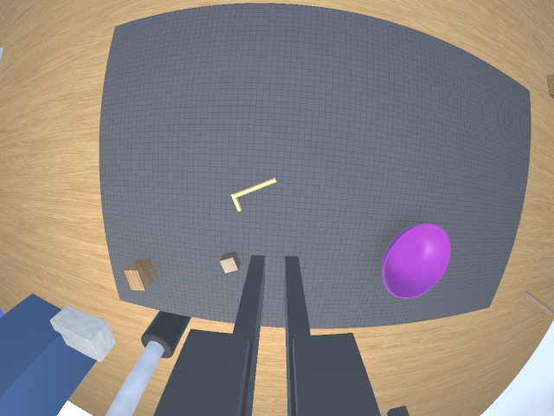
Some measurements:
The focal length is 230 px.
Q1. By how much should the gripper move forward to bring its tips level with the hex key?
A1. 0.255 meters.

Q2. By how much should the gripper move forward to bring its tips level with the block at <140, 274>?
A2. 0.215 meters.

Q3. By how much should the gripper move forward to bring its tips level with the block at <230, 262>?
A3. 0.236 meters.

Q4. By how much should the gripper move forward to bring its tips level with pixel <135, 146>?
A4. 0.266 meters.

Q5. By how much should the gripper move forward to bring its tips level with the bowl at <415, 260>?
A5. 0.252 meters.

Q6. By how much should the gripper move forward to bring its tips level with pixel <334, 80>?
A6. 0.264 meters.

Q7. Estimate the distance between the camera and pixel <244, 9>.
A7. 0.299 meters.

